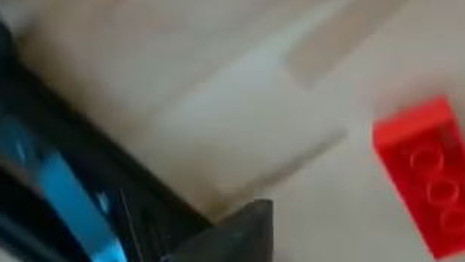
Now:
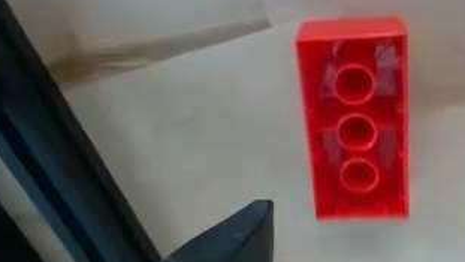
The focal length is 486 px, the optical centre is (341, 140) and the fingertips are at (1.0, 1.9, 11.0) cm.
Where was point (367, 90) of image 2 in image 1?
[438, 162]
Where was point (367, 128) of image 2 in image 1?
[448, 186]
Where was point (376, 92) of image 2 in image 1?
[445, 159]
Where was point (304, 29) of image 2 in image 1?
[376, 132]
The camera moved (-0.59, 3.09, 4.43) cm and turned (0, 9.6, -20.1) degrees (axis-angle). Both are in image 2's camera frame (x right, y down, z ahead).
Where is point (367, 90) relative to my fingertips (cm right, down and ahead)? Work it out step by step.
Same point in image 1: (438, 162)
Lens distortion: small
Without the rotation = (438, 162) rotated by (0, -9.6, 20.1) degrees = (344, 179)
Parallax in y = 179 - 90 = 89 px
Pixels from centre = 179 - 140 = 39 px
Depth = (focal length * move down - pixels from centre * move ahead) / parallax = (486 * 3.09 - 39 * 4.43) / 89 = (1501.74 - 172.77) / 89 = 1328.97 / 89 = 14.9 cm
Right of the camera = (x - centre x) * depth / focal length = (367 - 341) * 14.9 / 486 = 0.8 cm
Down from the camera = (y - centre y) * depth / focal length = (90 - 140) * 14.9 / 486 = -1.5 cm
Offset = (right, down, depth) - fingertips = (0.8, -1.5, 14.9) - (1.0, 1.9, 11.0) = (-0.2, -3.4, 3.9) cm
If I closed now, would that point be between the fingertips? no
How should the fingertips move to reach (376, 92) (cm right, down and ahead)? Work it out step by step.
Same point in image 1: (445, 159)
Lens distortion: small
Without the rotation = (445, 159) rotated by (0, -9.6, 20.1) degrees = (351, 179)
Parallax in y = 179 - 92 = 87 px
Pixels from centre = 179 - 140 = 39 px
Depth = (focal length * move down - pixels from centre * move ahead) / parallax = (486 * 3.09 - 39 * 4.43) / 87 = (1501.74 - 172.77) / 87 = 1328.97 / 87 = 15.3 cm
Right of the camera = (x - centre x) * depth / focal length = (376 - 341) * 15.3 / 486 = 1.1 cm
Down from the camera = (y - centre y) * depth / focal length = (92 - 140) * 15.3 / 486 = -1.5 cm
Offset = (right, down, depth) - fingertips = (1.1, -1.5, 15.3) - (1.0, 1.9, 11.0) = (0.1, -3.4, 4.3) cm
If I closed now, would that point be between the fingertips? no
